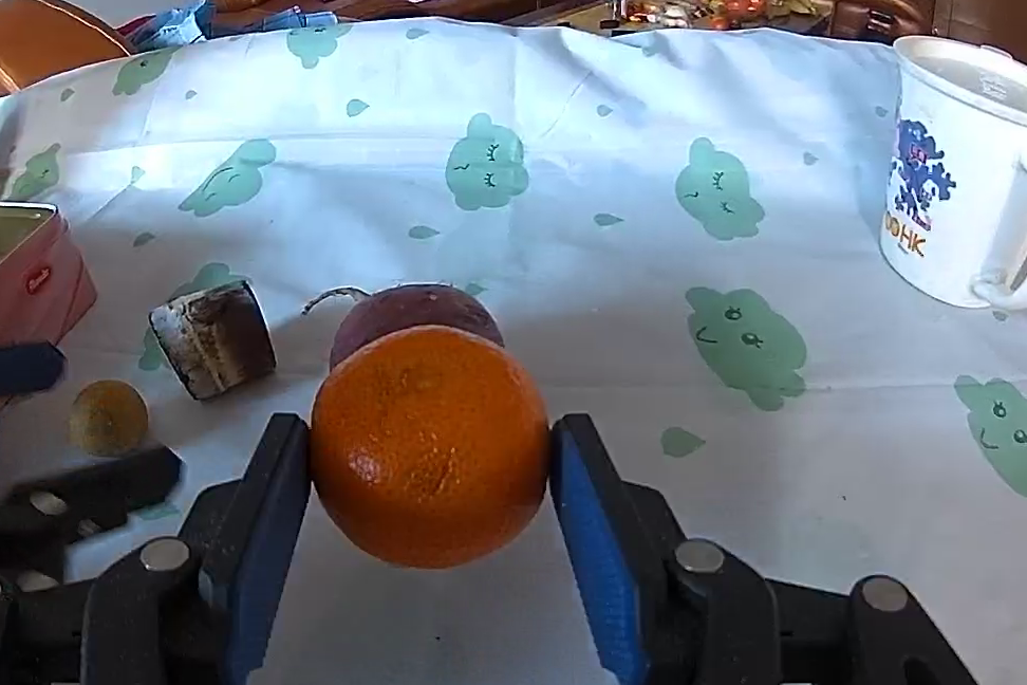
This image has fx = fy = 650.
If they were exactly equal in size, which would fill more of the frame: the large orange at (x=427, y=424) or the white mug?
the large orange
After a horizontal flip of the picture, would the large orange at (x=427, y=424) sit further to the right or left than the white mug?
right
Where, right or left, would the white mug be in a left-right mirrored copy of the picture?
left
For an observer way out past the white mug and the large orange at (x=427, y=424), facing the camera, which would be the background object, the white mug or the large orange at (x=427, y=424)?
the large orange
